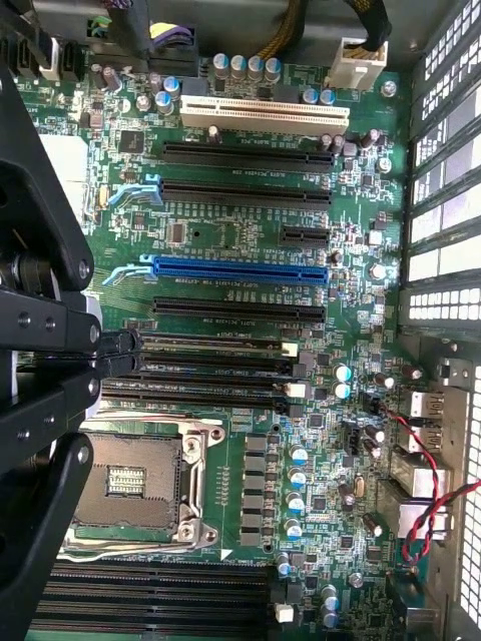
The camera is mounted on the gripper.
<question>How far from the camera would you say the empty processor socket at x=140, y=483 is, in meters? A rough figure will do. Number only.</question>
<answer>0.21</answer>
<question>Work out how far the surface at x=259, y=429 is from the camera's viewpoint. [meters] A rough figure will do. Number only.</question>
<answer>0.21</answer>
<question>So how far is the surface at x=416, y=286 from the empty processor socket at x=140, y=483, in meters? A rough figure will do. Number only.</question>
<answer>0.18</answer>
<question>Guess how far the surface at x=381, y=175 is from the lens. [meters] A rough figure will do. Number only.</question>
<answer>0.21</answer>
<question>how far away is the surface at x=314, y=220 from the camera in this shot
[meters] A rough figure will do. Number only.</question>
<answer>0.21</answer>
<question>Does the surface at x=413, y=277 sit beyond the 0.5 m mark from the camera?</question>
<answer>no</answer>
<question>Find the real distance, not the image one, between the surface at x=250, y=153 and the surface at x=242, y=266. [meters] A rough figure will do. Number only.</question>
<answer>0.06</answer>
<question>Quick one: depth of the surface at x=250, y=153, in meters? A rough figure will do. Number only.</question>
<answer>0.20</answer>
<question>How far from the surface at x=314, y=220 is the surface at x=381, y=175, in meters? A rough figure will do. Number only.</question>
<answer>0.04</answer>
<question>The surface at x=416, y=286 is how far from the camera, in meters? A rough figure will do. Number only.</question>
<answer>0.20</answer>
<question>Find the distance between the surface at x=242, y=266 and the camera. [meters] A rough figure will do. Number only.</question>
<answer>0.21</answer>
